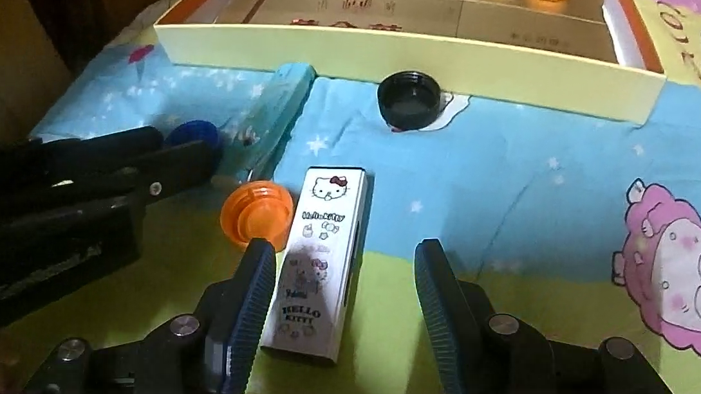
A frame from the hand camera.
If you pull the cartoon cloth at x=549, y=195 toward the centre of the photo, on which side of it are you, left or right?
Left.

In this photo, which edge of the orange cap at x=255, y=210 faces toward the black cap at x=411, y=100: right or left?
Right.

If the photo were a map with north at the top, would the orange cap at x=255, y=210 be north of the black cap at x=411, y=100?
No.

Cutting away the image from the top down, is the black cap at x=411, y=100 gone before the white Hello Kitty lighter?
Yes.

